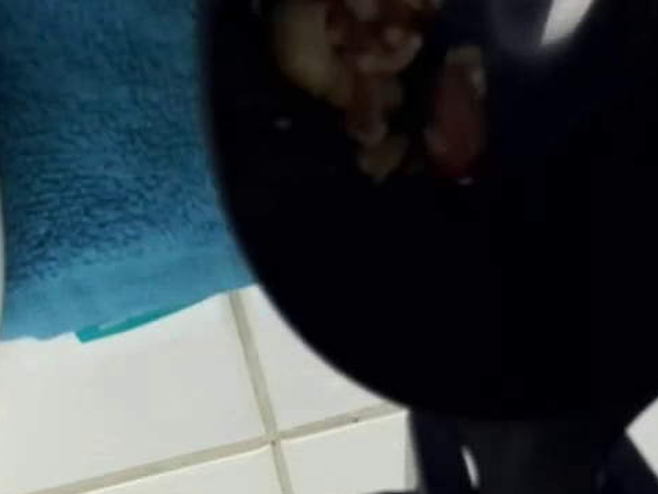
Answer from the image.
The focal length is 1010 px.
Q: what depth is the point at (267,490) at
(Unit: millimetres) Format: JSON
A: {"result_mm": 251}
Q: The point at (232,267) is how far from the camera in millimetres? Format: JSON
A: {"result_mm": 212}
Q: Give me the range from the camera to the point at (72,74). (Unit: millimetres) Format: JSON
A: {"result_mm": 188}
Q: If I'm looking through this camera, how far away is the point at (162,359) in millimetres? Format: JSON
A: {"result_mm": 226}
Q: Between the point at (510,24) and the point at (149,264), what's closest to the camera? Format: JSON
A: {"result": "point at (510,24)"}
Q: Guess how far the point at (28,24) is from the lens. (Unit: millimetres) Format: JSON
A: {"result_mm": 182}
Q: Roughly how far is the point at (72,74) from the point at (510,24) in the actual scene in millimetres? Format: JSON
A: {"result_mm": 78}
